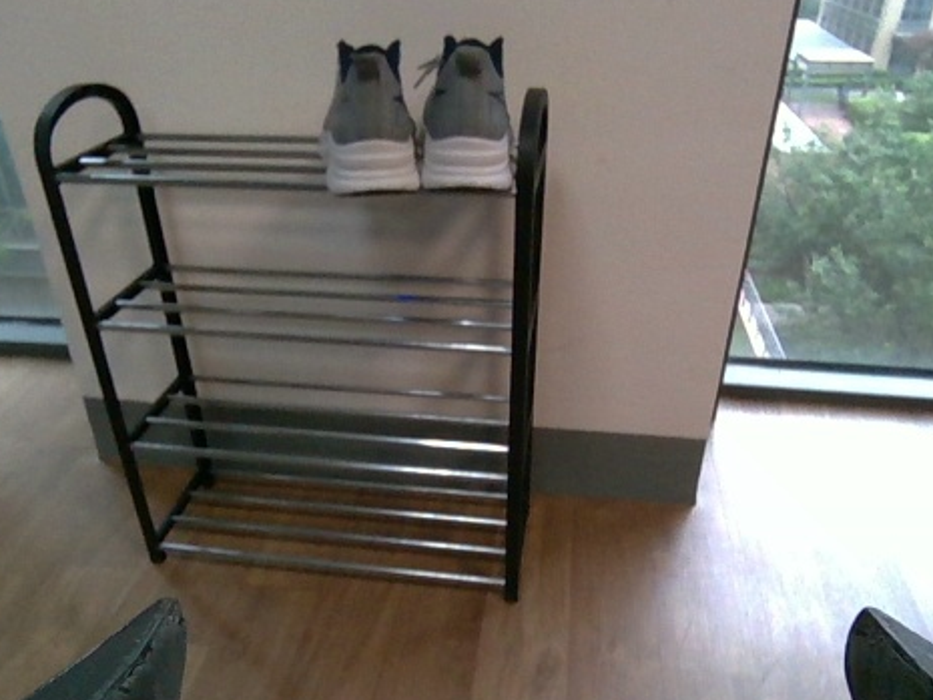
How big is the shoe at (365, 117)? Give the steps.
Physical size ~ 12.5 cm
Opposite edges: (361, 47), (371, 191)
Apparent size = sqrt((371 - 361)**2 + (191 - 47)**2) = 144 px
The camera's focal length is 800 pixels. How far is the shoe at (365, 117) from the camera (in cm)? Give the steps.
Depth = focal length * physical size / apparent size = 800 * 12.5 / 144 = 69.4 cm
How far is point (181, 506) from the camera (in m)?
1.063
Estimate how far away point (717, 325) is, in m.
0.945
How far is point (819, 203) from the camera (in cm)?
121.8
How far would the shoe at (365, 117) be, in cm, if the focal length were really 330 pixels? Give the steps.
Depth = focal length * physical size / apparent size = 330 * 12.5 / 144 = 28.6 cm
